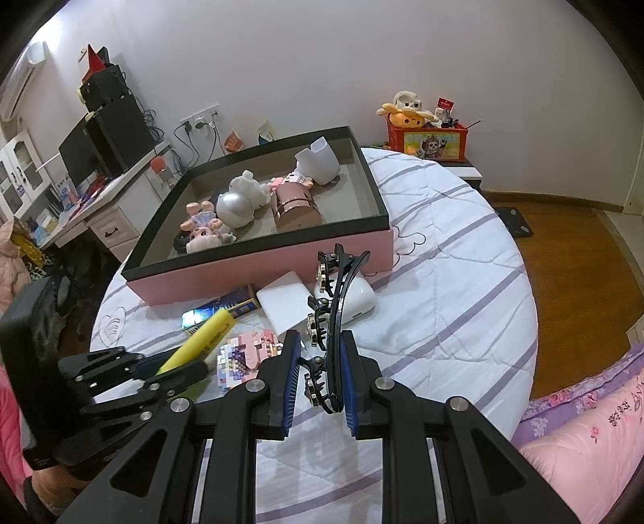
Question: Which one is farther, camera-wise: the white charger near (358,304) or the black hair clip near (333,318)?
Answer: the white charger

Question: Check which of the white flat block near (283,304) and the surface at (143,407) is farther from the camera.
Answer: the white flat block near (283,304)

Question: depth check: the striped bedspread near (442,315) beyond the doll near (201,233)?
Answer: no

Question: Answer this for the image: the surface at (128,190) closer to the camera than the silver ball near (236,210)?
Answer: no

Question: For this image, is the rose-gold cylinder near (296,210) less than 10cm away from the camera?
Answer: no

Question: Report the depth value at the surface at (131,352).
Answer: 21.3cm

